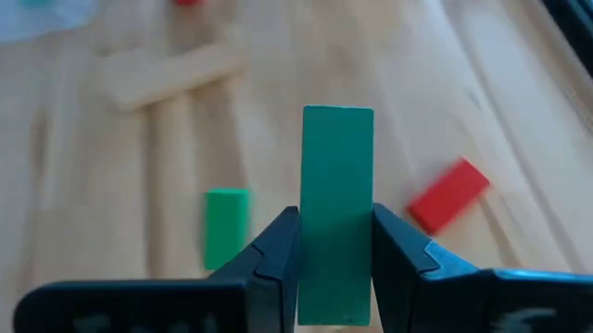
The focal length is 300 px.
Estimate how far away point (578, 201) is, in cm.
23.7
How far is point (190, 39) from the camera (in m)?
0.31
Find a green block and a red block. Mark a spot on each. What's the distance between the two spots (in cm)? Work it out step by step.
Green block: pixel (336, 167), depth ≈ 9.7 cm
Red block: pixel (458, 188), depth ≈ 23.0 cm
Gap across the image ≈ 11.0 cm
Depth gap = 23.0 − 9.7 = 13.3 cm
Total distance = √(gap across the image² + depth gap²) = √(11.0² + 13.3²) = 17.3 cm
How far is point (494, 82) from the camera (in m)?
0.28
